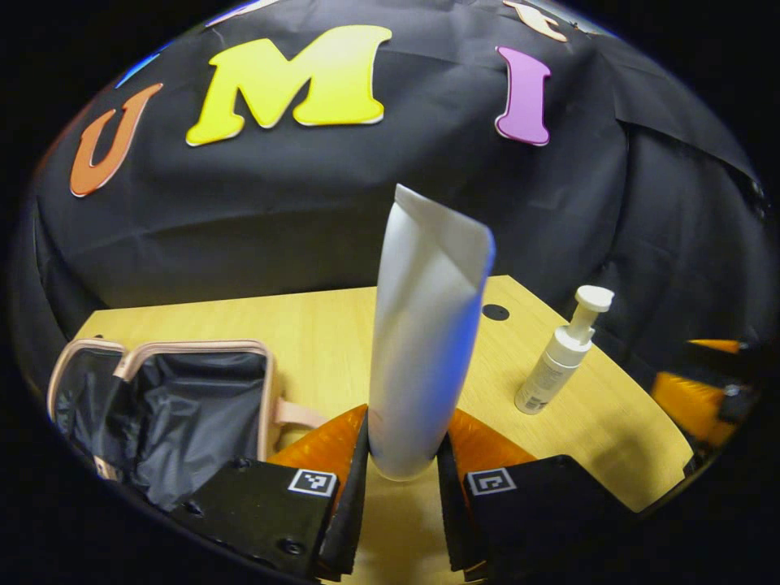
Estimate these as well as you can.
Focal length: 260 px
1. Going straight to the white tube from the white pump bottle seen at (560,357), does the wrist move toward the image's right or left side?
left
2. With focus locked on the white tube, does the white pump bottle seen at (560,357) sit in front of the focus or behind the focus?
behind the focus
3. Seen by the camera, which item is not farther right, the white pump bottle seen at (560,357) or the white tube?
the white tube
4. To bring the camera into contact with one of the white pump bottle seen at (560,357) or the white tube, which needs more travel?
the white pump bottle
